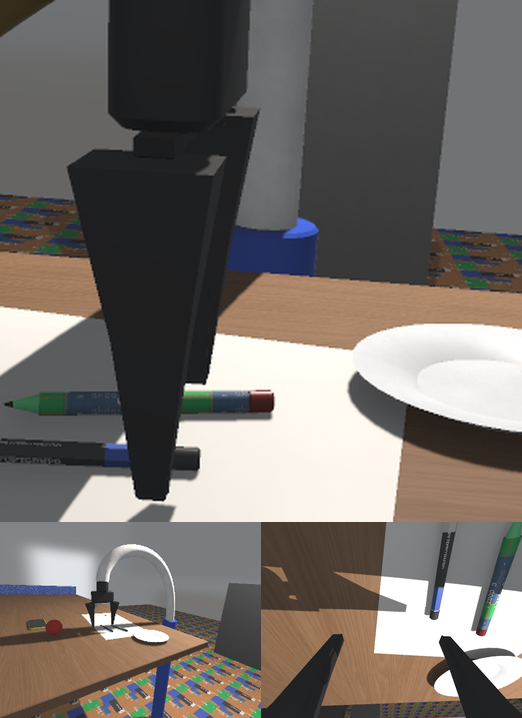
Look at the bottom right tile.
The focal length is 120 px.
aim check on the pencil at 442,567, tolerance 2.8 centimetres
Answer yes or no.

No

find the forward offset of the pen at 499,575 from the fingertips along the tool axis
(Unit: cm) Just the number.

3.1

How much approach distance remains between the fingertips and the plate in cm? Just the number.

4.3

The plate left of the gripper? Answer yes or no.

No

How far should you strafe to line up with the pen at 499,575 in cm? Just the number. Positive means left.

-9.5

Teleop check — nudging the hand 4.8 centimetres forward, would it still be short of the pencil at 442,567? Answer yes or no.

No

